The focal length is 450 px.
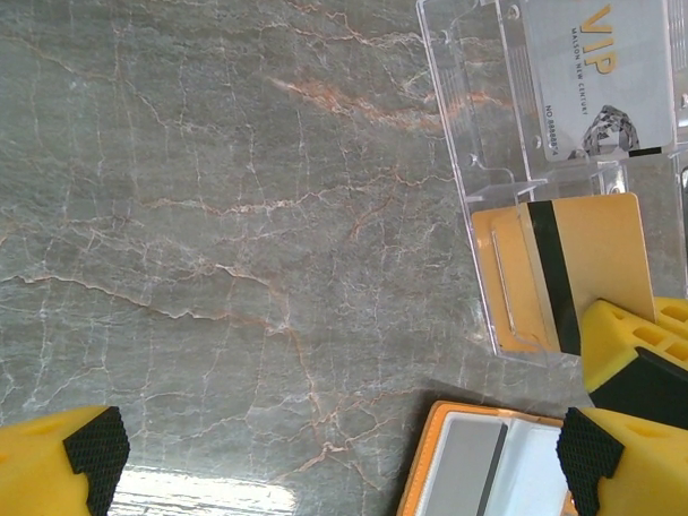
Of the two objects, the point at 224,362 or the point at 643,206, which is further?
the point at 643,206

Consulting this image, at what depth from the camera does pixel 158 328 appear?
0.553 ft

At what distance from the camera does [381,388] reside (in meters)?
0.225

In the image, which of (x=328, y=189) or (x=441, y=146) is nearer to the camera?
(x=328, y=189)

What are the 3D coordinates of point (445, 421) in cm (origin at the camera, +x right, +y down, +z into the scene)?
(5.3, 8.6, 23.3)

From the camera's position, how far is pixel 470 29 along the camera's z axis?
0.753 ft

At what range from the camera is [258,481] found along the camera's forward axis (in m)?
0.196

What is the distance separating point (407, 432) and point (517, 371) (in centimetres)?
8.7

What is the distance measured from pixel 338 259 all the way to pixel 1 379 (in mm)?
133

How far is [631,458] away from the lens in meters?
0.073

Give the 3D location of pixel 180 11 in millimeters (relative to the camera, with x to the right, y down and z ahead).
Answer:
(-60, -90, 161)

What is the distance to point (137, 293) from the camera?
0.163 meters

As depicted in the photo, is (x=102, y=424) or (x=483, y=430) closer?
(x=102, y=424)

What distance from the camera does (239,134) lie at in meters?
0.176

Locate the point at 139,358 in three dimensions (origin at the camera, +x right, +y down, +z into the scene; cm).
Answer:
(-7.7, 3.8, 16.6)

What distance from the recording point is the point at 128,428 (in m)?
0.166

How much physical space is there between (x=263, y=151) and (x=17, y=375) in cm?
11.9

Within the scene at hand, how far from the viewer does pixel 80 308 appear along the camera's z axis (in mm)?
155

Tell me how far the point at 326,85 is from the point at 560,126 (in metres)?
0.120

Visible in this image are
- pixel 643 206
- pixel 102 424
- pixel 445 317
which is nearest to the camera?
pixel 102 424

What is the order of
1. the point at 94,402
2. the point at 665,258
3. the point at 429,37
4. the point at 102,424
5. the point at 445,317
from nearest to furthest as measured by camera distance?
the point at 102,424, the point at 94,402, the point at 429,37, the point at 445,317, the point at 665,258

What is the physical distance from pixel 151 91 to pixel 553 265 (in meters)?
0.196

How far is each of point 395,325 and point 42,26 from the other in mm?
184
